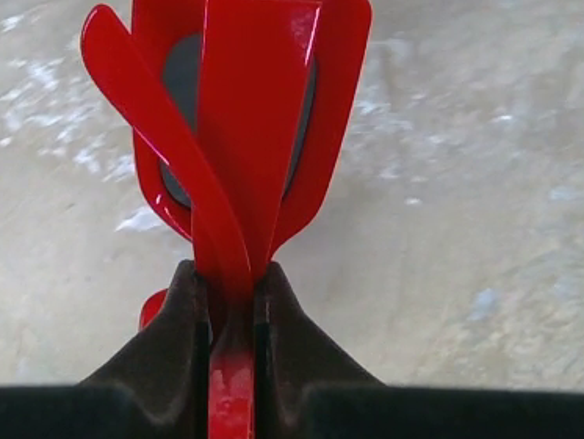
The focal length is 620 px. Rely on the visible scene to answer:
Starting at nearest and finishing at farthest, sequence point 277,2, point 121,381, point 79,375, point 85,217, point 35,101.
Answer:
point 121,381
point 277,2
point 35,101
point 85,217
point 79,375

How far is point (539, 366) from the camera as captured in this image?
0.264m

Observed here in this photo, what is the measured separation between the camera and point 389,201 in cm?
22.3

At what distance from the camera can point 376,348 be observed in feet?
0.831

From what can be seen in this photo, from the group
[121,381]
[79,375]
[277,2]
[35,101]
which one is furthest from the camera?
[79,375]

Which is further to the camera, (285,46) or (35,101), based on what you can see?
(35,101)

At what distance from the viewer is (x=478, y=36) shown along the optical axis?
19.9 cm

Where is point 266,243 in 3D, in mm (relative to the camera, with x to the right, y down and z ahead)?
(-5, 5, 124)

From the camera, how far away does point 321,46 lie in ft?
0.370

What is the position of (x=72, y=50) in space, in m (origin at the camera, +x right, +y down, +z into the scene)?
(-0.070, -0.054, 0.190)

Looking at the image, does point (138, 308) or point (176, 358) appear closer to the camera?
point (176, 358)

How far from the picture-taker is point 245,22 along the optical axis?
99mm

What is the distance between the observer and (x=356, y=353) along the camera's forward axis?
0.254 meters

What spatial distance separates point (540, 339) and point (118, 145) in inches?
7.20

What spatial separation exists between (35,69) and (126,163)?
4.2 cm

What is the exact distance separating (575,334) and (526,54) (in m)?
0.120

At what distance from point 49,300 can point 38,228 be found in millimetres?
32

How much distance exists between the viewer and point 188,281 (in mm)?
126

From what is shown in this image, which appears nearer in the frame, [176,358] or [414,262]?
[176,358]

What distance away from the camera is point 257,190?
117 mm

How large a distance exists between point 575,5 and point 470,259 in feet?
0.306

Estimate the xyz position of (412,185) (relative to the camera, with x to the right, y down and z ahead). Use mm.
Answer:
(42, -12, 221)

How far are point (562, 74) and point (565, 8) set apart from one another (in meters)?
0.021
